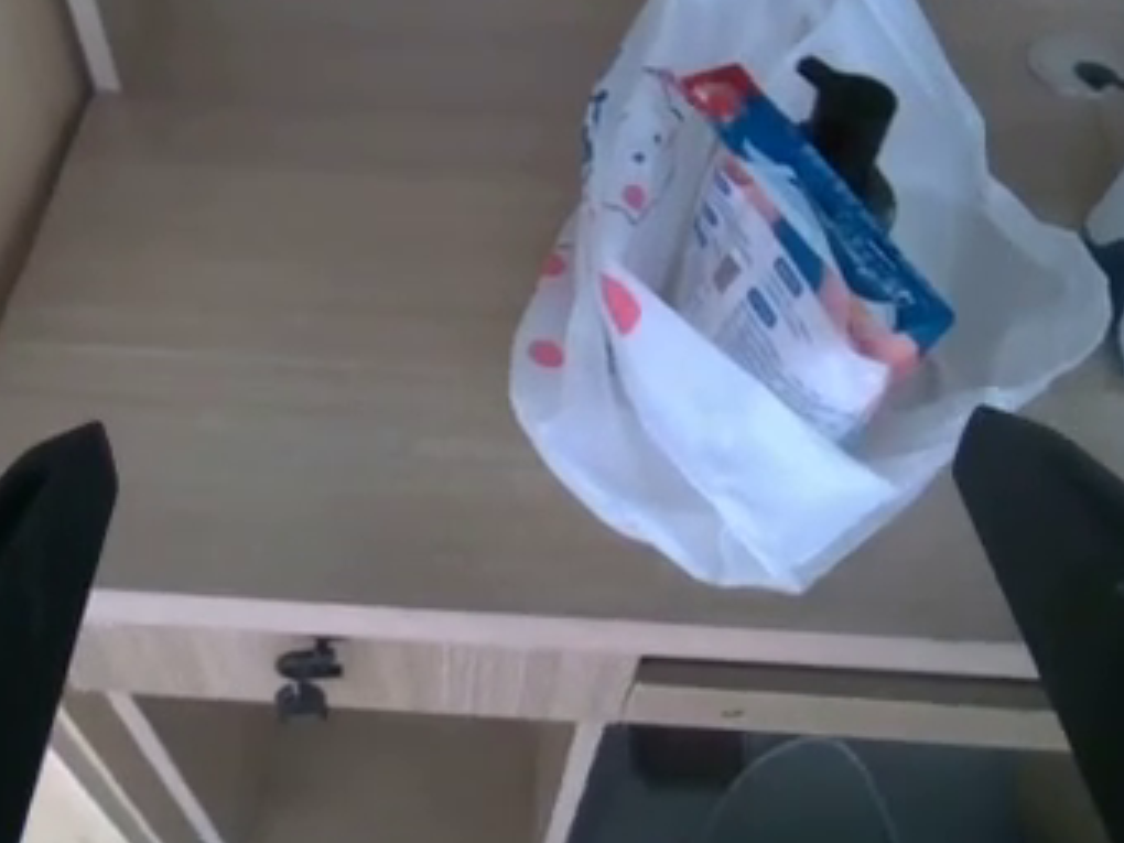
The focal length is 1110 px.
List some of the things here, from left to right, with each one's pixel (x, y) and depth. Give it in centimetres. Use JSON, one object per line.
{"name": "black plastic object", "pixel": [299, 695], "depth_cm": 51.0}
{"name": "blue and white packet", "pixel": [781, 266], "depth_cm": 39.9}
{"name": "black plastic object", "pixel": [851, 120], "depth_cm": 43.9}

